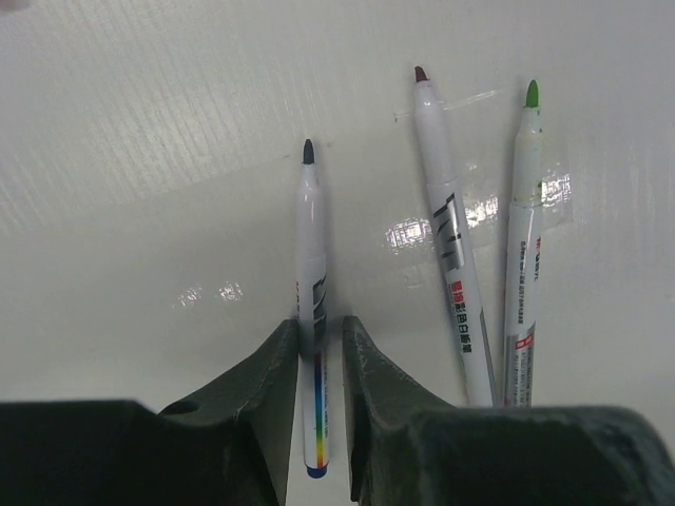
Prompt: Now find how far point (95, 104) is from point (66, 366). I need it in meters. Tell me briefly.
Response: approx 0.097 m

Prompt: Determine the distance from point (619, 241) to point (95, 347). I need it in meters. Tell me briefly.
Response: roughly 0.186 m

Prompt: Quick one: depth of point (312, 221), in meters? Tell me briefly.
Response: Approximately 0.129 m.

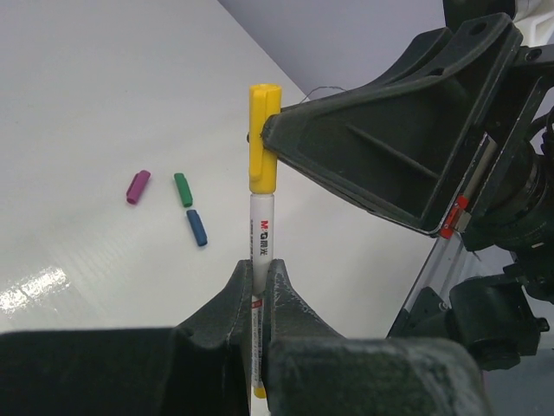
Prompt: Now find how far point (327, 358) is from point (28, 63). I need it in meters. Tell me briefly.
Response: approx 0.490 m

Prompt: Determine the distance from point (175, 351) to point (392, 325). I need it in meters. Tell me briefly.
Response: roughly 0.453 m

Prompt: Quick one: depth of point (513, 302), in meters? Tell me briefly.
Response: Approximately 0.335 m.

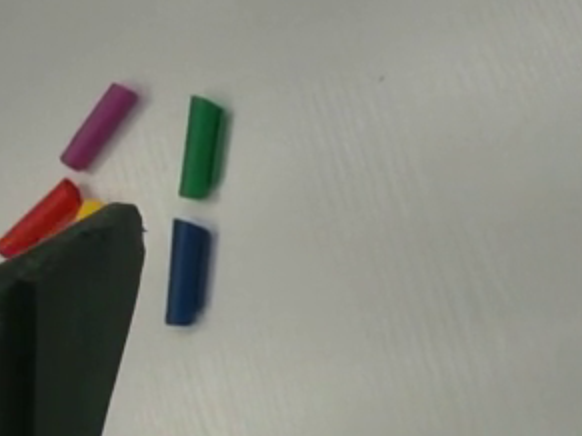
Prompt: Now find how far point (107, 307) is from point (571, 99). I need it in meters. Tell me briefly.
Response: approx 0.206 m

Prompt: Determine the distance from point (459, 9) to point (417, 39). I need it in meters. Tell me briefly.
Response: roughly 0.020 m

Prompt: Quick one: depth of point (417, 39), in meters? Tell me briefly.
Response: Approximately 0.305 m.

